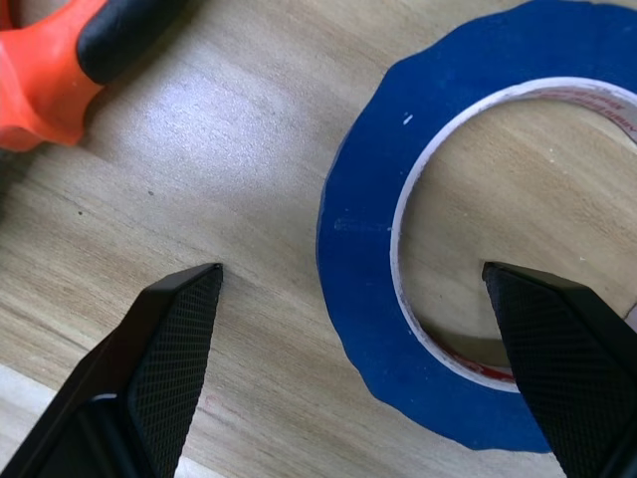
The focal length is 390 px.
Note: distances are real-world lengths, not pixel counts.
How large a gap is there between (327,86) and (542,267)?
0.08 meters

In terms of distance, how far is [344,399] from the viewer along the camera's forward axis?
111 millimetres

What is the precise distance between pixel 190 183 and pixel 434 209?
0.209ft

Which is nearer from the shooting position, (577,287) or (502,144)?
(577,287)

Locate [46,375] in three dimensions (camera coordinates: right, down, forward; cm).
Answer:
(-7.4, 3.8, 10.7)

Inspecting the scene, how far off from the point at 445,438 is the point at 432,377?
0.02 meters

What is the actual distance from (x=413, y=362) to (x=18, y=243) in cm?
10.8

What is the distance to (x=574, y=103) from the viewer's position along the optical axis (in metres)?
0.10

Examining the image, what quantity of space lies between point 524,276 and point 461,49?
0.06 m

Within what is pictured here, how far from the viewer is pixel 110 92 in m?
0.10

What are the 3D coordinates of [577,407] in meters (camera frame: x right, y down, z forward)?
(0.045, 0.029, 0.067)

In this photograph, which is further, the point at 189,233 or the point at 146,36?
the point at 189,233

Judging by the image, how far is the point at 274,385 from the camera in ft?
0.36

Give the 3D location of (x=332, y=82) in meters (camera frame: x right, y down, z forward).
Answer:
(0.005, -0.039, 0.097)

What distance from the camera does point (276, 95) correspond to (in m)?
0.10

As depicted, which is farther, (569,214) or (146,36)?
(569,214)

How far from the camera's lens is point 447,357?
104mm

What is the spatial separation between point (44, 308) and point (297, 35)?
0.10 metres

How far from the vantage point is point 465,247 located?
4.16 inches

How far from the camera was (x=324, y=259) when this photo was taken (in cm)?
10.2

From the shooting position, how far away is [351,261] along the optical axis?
10.1 centimetres
